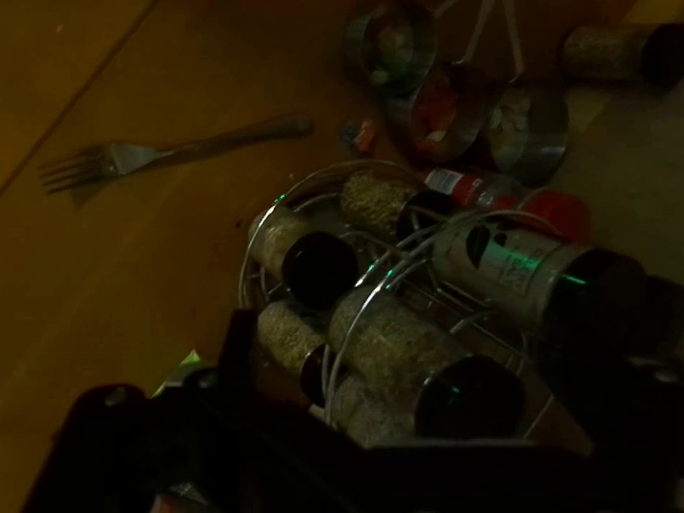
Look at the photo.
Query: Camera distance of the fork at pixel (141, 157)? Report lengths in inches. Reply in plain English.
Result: The fork at pixel (141, 157) appears at a camera distance of 12.8 inches.
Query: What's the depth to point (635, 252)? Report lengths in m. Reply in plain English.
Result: In camera coordinates, point (635, 252) has a depth of 0.408 metres.
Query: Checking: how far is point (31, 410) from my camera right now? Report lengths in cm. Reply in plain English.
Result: Point (31, 410) sits 35.3 centimetres from the camera.
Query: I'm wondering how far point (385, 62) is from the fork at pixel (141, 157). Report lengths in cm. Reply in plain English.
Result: In the real scene, the fork at pixel (141, 157) and point (385, 62) are separated by 18.3 centimetres, point to point.
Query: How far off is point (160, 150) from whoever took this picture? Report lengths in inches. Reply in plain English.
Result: Point (160, 150) has a depth from the camera of 13.0 inches.
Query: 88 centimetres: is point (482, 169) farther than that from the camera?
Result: No
